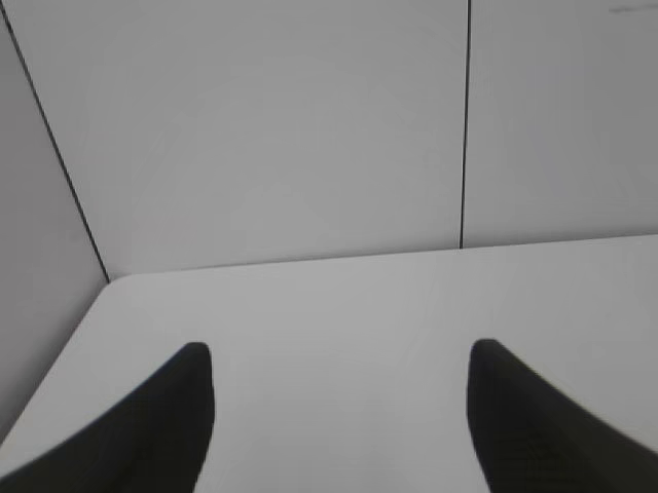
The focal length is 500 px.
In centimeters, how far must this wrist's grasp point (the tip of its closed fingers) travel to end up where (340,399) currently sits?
29.7

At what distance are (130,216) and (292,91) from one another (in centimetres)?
23.3

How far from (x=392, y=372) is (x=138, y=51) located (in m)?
0.38

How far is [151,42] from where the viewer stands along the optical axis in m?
0.48

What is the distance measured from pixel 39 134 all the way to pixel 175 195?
14.1cm

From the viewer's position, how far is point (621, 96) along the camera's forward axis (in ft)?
1.71

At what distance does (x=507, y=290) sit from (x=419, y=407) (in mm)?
184

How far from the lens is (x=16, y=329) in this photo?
0.45 m

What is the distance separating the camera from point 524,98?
51.8 cm

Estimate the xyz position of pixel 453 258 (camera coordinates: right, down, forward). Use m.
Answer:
(0.138, 0.029, 0.572)

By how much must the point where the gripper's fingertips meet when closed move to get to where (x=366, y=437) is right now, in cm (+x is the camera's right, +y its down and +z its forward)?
(2.3, 11.6, 24.8)

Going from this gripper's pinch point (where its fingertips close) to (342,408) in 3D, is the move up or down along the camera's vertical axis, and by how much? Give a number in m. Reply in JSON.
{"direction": "down", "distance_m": 0.104}

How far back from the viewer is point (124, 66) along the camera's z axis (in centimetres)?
49.3

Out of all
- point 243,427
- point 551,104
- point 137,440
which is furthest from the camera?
point 551,104

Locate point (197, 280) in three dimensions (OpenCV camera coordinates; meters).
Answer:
(-0.148, 0.053, 0.556)

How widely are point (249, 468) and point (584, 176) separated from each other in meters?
0.46

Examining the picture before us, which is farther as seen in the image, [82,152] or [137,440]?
[82,152]

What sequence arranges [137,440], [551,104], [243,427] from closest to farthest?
1. [137,440]
2. [243,427]
3. [551,104]

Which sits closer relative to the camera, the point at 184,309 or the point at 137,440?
the point at 137,440

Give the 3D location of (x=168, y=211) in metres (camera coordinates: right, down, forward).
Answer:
(-0.184, -0.024, 0.569)

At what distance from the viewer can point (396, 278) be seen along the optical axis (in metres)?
0.54

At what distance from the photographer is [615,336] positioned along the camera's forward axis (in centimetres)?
45.2

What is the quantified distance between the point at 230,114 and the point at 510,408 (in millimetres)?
470

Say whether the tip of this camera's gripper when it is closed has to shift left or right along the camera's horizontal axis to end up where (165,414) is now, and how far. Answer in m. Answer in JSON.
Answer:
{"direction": "left", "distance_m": 0.033}

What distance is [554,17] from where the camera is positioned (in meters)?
0.48

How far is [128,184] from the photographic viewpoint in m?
0.55
